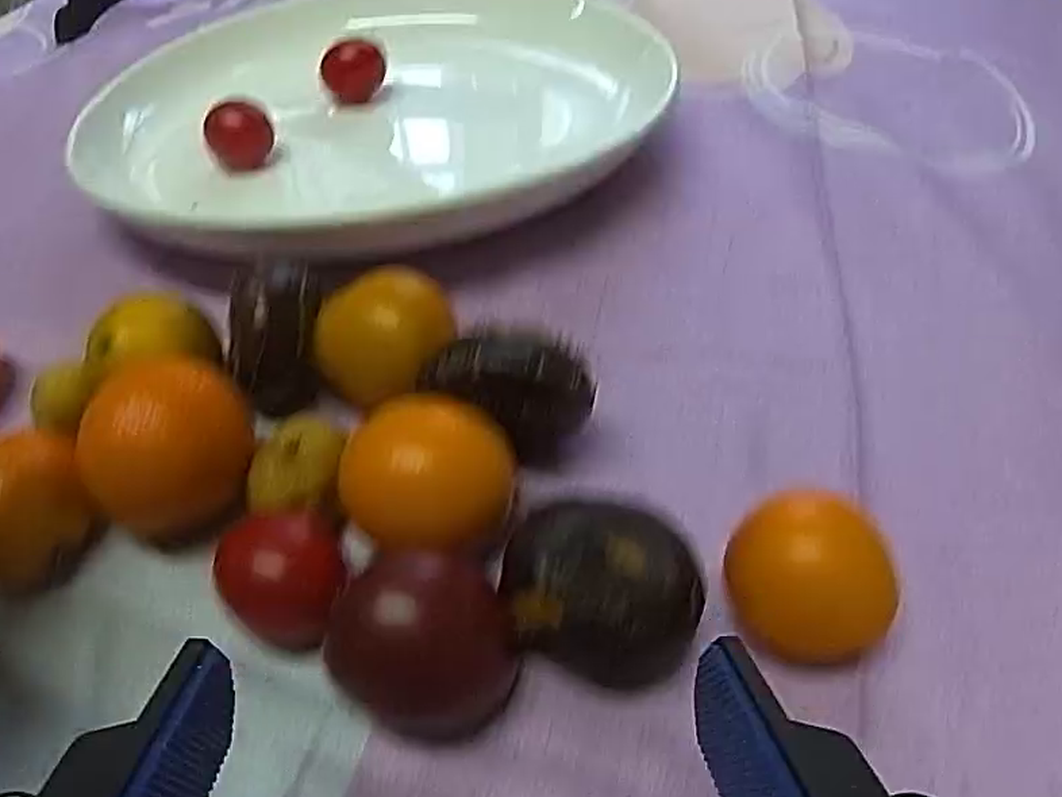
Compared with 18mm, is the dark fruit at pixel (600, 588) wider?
yes
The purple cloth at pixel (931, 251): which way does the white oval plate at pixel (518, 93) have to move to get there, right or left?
right
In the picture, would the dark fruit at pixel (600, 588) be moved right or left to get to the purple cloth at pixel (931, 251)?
right
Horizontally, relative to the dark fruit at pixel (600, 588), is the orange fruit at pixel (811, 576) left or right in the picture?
right
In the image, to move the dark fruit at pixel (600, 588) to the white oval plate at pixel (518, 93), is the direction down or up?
up
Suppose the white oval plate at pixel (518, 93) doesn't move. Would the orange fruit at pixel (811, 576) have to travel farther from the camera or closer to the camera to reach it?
farther
